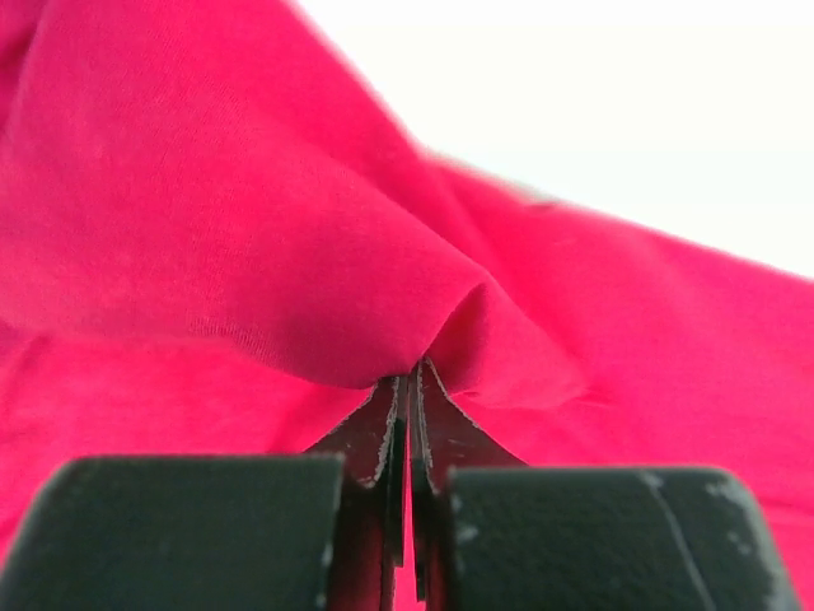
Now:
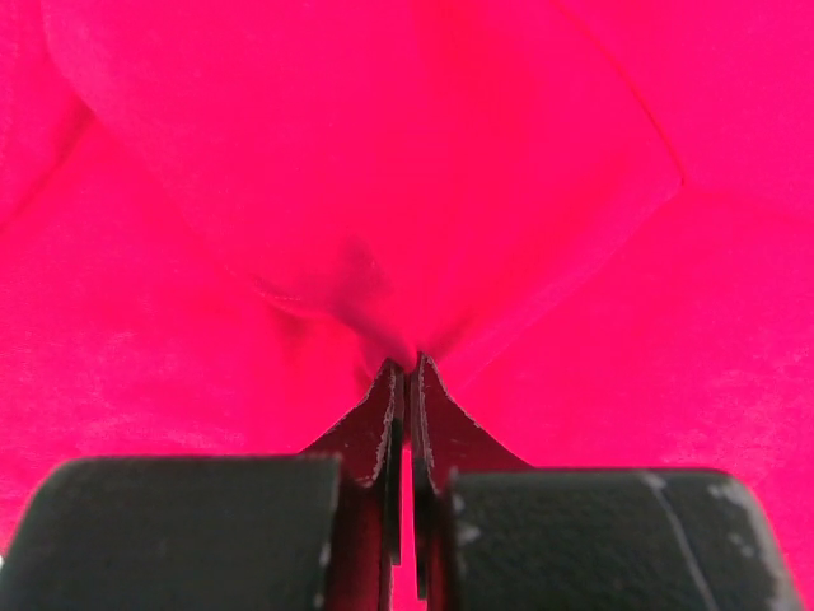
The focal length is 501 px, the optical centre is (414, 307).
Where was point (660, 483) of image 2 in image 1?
on the gripper
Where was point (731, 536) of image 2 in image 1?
on the gripper
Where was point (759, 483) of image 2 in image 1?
out of view
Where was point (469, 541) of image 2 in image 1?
on the gripper
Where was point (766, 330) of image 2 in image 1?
hidden
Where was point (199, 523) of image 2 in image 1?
on the gripper
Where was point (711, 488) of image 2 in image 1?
on the gripper
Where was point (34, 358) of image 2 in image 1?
out of view
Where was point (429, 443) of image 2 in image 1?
on the gripper
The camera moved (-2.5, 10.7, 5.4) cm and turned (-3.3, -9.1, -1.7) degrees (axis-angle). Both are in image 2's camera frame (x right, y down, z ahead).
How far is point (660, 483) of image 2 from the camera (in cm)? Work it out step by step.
Same point in image 1: it moves with the camera, so can't triangulate
Depth ~ 3.3 cm
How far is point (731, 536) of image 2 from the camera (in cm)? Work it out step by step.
Same point in image 1: it moves with the camera, so can't triangulate
Depth ~ 3.1 cm
